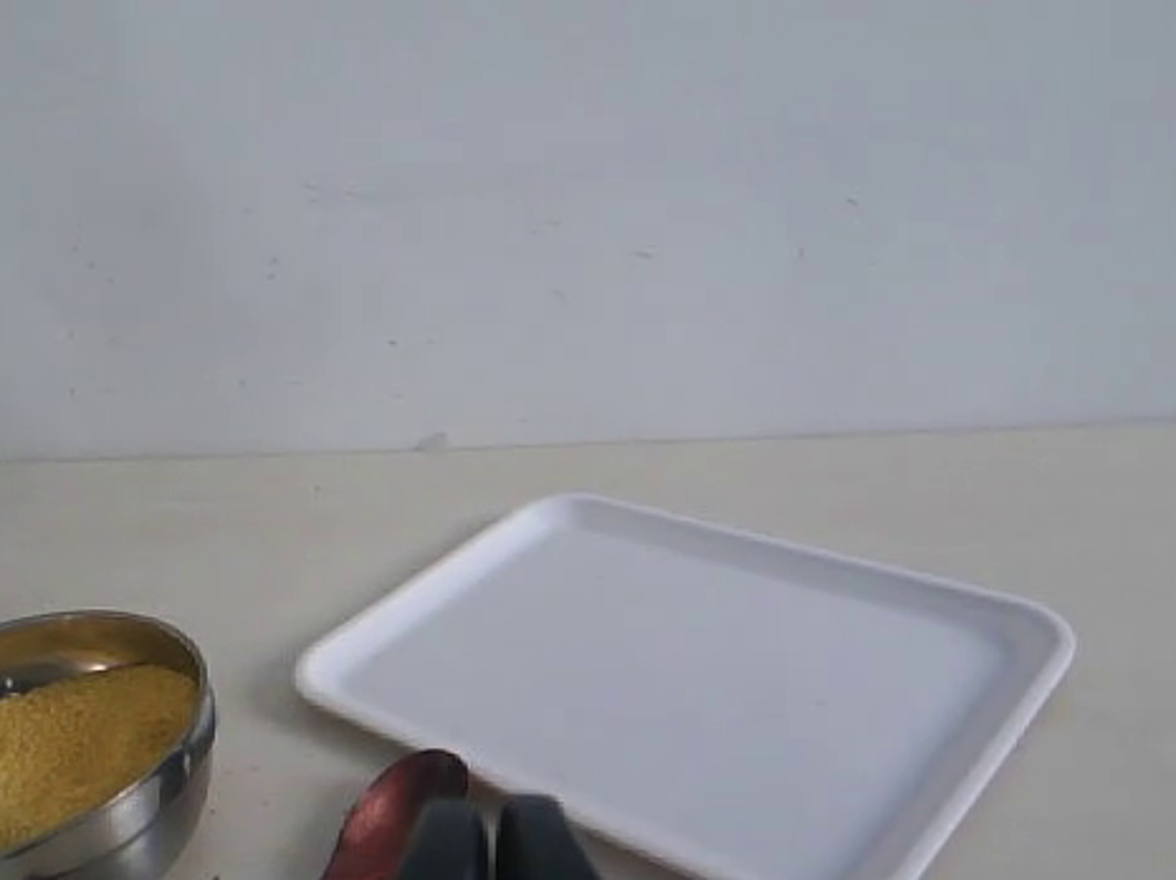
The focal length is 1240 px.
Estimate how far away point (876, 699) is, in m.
0.459
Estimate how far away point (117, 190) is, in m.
0.679
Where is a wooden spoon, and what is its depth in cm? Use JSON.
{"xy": [378, 833], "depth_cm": 42.5}
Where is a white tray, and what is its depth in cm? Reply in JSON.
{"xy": [775, 719], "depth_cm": 45.5}
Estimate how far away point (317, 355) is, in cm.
70.4
